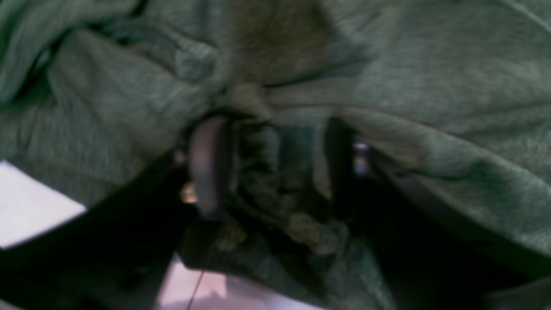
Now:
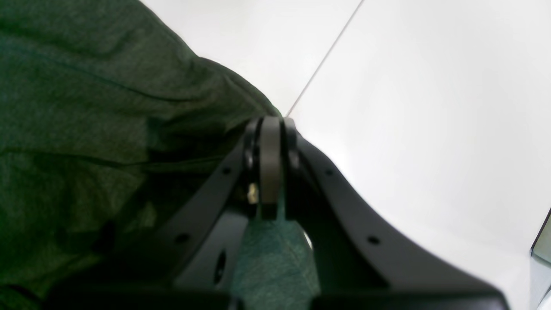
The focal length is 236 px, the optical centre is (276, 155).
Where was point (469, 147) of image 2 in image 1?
out of view
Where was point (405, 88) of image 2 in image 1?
out of view
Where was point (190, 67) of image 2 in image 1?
out of view
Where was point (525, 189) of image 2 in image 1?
out of view
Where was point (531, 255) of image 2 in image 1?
out of view
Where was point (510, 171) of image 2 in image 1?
out of view
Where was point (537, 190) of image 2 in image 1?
out of view
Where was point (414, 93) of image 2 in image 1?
out of view
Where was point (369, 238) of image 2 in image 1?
on the gripper
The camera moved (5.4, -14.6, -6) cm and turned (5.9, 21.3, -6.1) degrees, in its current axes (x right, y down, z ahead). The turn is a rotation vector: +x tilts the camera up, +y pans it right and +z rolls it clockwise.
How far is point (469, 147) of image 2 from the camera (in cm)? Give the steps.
Match in image 1: out of view, so can't triangulate
Depth ~ 21.3 cm
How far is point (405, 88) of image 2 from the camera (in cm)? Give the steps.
Match in image 1: out of view, so can't triangulate
Depth ~ 18.5 cm
